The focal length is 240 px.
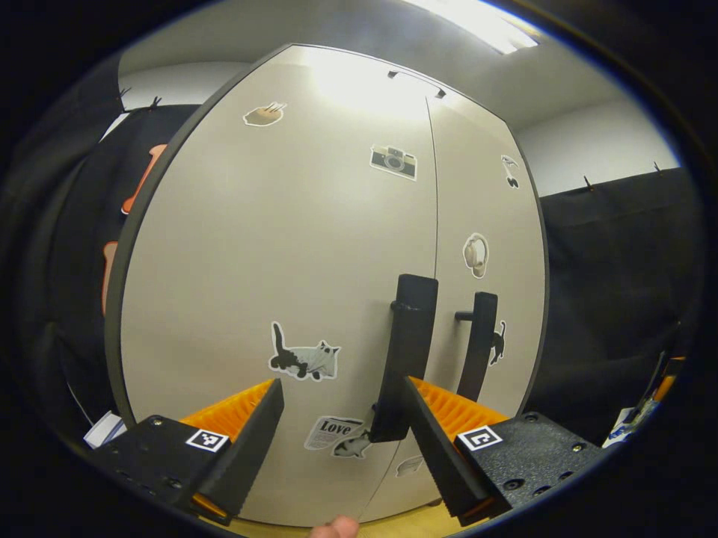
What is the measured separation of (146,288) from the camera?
0.394ft

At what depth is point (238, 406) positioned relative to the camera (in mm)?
95

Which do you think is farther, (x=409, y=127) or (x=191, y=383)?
(x=409, y=127)

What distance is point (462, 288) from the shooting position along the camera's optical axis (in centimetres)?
21.6

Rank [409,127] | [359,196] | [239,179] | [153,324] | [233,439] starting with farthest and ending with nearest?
[409,127] > [359,196] > [239,179] > [153,324] > [233,439]

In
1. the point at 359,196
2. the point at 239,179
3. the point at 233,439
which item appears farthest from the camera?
the point at 359,196

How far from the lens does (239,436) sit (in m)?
0.068

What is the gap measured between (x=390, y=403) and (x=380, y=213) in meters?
0.168

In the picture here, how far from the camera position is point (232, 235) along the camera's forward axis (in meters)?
0.153

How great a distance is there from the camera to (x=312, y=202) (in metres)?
0.179

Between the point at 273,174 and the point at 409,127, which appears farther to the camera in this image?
the point at 409,127

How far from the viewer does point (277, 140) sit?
7.11 inches

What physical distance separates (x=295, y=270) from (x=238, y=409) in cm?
11.0

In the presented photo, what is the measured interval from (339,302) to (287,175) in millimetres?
124

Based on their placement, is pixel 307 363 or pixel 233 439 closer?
pixel 233 439

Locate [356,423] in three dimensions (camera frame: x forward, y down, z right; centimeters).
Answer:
(15.6, 14.2, 0.0)

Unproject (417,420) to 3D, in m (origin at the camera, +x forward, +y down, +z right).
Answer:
(0.103, 0.093, 0.034)

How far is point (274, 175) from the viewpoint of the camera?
0.567 feet

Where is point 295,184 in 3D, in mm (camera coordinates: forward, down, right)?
(177, -78, -51)

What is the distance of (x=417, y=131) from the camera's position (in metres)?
0.248

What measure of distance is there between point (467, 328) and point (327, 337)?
13.9cm

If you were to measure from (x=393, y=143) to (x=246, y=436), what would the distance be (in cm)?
29.7

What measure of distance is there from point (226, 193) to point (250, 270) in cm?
7.3
